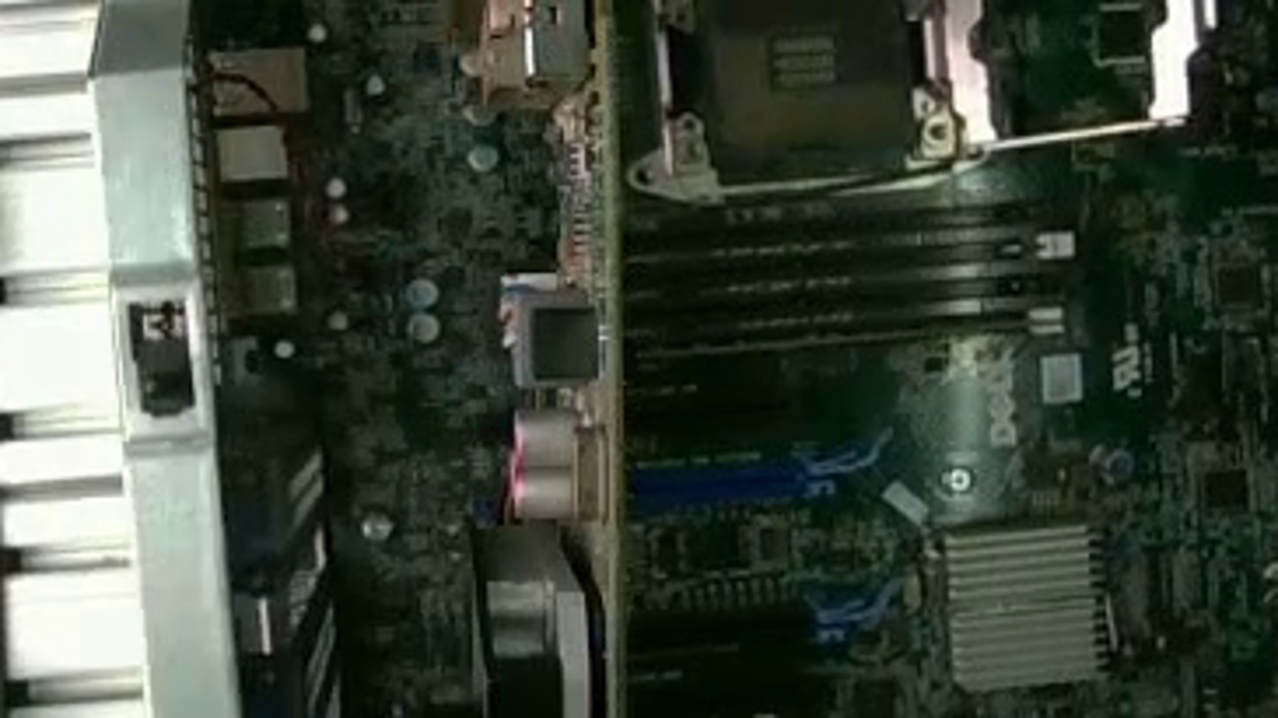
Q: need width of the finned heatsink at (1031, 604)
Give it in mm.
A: Approx. 43 mm
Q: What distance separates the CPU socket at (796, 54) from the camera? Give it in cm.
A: Approx. 38.5 cm
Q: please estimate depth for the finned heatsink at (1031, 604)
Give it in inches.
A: Approx. 15.2 in
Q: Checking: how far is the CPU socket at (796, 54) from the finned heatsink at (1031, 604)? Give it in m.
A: Approx. 0.168 m
